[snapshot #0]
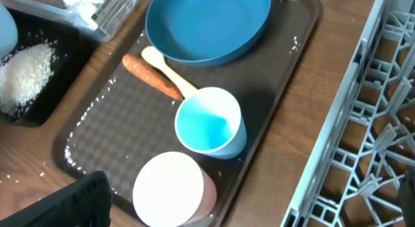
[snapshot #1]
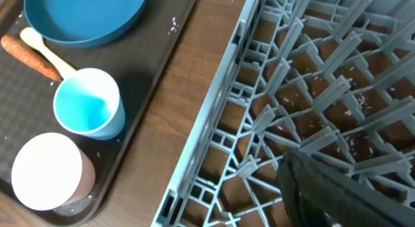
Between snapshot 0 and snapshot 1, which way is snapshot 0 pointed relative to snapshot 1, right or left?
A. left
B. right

A

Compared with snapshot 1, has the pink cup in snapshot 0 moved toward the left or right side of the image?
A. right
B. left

A

